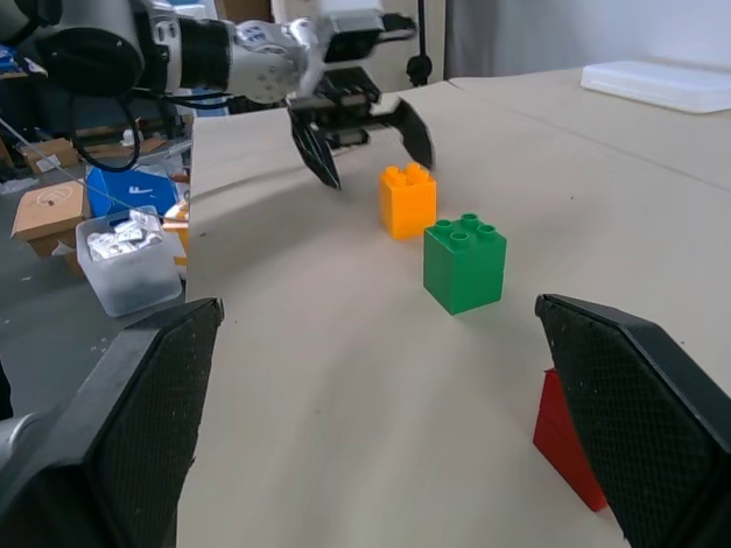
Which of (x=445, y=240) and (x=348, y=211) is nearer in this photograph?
(x=445, y=240)

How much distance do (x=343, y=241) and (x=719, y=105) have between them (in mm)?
485

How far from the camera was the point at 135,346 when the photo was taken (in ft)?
0.235

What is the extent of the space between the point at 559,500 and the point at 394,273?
15.7 cm

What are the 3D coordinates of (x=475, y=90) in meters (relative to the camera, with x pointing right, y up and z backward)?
(0.162, 0.273, -0.683)

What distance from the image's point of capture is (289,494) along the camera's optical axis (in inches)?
6.40

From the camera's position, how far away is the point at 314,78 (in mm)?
367

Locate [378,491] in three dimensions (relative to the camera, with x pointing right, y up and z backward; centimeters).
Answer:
(0.4, -7.6, -16.1)

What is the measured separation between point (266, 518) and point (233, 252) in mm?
197

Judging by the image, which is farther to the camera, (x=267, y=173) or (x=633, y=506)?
(x=267, y=173)

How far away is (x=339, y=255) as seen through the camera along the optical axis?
30.3 cm

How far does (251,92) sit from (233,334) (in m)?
0.234

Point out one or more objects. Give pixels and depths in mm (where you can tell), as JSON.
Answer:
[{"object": "red cube", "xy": [564, 445]}, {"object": "green cube", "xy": [464, 264], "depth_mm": 228}]

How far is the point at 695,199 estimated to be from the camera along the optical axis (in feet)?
1.086

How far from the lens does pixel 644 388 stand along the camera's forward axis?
6.8 centimetres

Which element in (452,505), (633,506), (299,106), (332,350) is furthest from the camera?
(299,106)

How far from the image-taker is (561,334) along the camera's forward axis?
0.314 ft

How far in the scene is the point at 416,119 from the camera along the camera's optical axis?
15.32 inches
